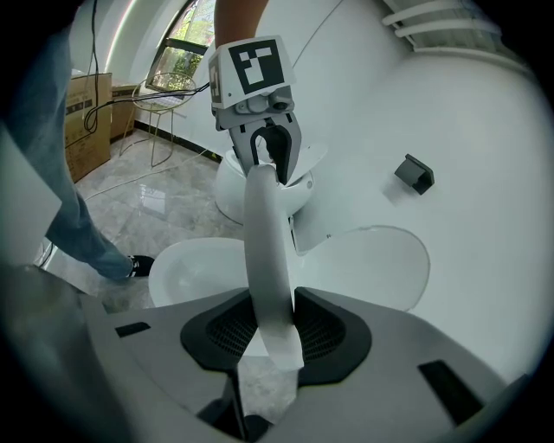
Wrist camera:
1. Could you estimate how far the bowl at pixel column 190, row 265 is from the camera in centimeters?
About 34.0 centimeters.
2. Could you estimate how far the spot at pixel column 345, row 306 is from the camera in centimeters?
About 6.8 centimeters.
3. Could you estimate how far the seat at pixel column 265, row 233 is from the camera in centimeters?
About 9.7 centimeters.
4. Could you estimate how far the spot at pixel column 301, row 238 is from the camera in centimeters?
About 113.4 centimeters.
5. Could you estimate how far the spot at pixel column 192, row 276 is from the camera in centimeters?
About 34.7 centimeters.
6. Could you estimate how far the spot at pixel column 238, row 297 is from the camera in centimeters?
About 8.5 centimeters.
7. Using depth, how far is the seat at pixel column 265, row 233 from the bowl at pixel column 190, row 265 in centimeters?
About 37.0 centimeters.
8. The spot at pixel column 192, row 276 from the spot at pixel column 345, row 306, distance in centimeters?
About 43.1 centimeters.
